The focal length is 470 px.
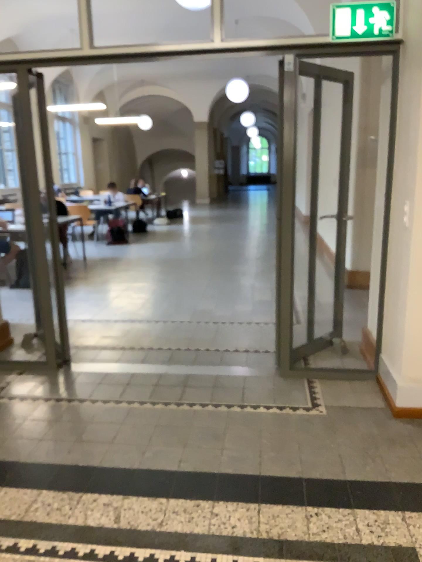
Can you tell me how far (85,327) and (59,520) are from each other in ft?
8.21

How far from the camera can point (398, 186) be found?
2.86 metres

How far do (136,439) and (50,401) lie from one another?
76cm

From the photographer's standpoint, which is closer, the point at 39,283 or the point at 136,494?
the point at 136,494

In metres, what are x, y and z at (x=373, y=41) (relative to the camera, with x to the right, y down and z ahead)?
(0.96, -1.38, 2.78)

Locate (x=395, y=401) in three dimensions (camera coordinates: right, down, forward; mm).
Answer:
(1076, 737, 2732)

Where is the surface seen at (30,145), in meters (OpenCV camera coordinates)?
(-1.22, -0.89, 3.21)

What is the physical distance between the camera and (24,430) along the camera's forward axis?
270 cm

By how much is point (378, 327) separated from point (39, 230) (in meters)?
2.47

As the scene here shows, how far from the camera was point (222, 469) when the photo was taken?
2324 millimetres

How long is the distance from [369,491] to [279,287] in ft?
4.84

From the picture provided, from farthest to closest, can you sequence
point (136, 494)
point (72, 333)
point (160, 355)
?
1. point (72, 333)
2. point (160, 355)
3. point (136, 494)

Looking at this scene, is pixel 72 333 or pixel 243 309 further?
pixel 243 309

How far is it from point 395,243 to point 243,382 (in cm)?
136

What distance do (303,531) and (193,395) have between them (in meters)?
1.31

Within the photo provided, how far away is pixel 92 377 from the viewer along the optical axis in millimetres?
3385

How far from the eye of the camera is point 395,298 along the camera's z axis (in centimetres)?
284

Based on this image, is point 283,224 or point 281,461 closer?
point 281,461

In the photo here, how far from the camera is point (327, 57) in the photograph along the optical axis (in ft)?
9.49

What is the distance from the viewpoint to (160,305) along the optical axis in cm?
497

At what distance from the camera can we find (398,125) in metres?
2.87

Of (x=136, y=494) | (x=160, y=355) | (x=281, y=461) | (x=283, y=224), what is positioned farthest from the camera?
(x=160, y=355)

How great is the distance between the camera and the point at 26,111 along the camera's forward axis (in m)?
3.17
